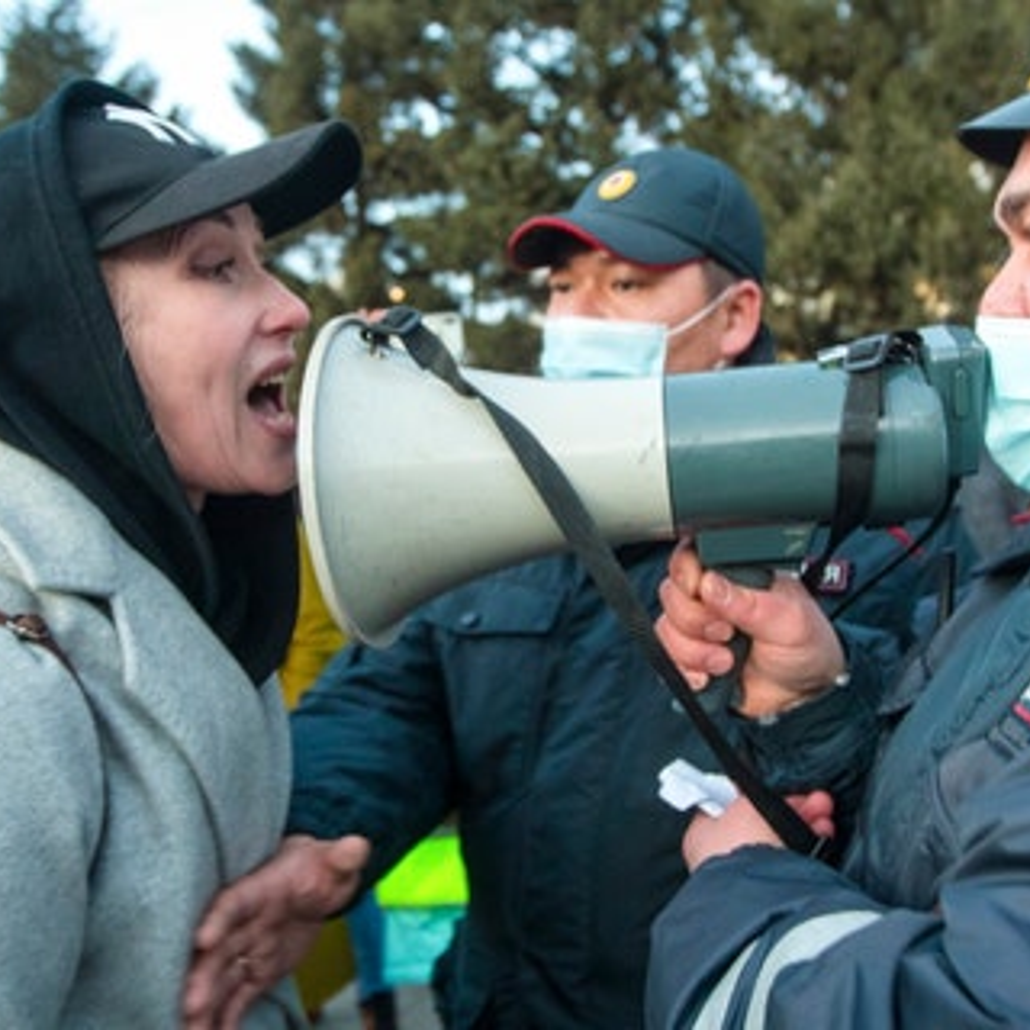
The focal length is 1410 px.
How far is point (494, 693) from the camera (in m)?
1.130
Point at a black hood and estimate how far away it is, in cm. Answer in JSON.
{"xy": [75, 374], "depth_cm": 81.6}
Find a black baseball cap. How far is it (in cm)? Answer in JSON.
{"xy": [191, 172], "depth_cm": 86.2}
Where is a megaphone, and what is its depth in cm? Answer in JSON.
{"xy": [609, 445], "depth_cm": 82.8}
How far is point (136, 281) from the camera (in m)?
0.860
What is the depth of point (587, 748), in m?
1.095
